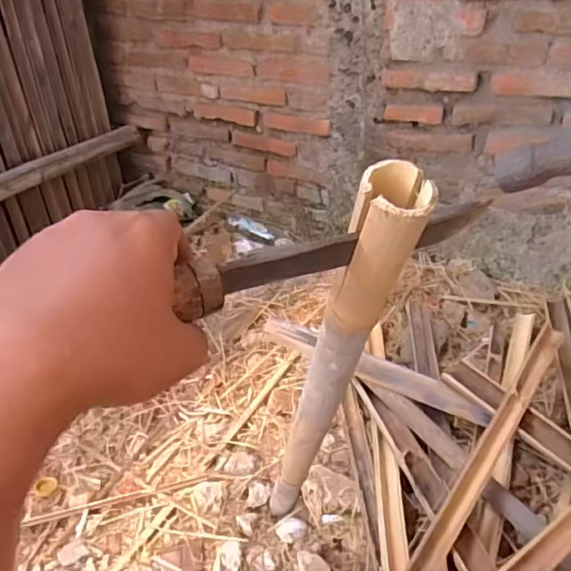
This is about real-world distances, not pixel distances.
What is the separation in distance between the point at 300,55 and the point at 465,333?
84.0cm

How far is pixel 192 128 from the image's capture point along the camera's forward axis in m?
1.823

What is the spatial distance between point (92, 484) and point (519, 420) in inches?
30.52

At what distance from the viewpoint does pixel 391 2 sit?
4.382 ft

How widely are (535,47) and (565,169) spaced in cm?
116.6

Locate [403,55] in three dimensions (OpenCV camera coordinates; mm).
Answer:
(289, -562, 1376)

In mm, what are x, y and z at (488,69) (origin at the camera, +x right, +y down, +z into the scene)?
(475, -504, 1315)

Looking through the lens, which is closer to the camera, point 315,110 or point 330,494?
point 330,494

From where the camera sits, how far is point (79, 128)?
5.689 ft

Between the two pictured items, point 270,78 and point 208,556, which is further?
point 270,78

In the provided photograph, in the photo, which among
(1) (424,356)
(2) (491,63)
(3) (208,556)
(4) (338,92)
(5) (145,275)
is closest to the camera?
(5) (145,275)

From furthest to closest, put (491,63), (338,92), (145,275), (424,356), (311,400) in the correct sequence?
(338,92)
(491,63)
(424,356)
(311,400)
(145,275)

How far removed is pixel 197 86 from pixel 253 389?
3.338 ft

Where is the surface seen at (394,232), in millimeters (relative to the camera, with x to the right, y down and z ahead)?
(62, -30, 316)

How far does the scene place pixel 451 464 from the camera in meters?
0.968

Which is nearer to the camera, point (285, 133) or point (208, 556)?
point (208, 556)

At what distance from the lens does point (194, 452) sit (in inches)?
42.10

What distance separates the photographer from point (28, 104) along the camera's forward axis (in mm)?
1571

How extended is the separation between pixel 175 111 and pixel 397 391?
1228 mm

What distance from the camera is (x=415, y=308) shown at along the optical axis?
1287 mm

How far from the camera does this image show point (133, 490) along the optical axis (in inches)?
39.67

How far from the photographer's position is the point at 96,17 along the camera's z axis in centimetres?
186.8

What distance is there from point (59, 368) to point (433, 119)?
1.388 m
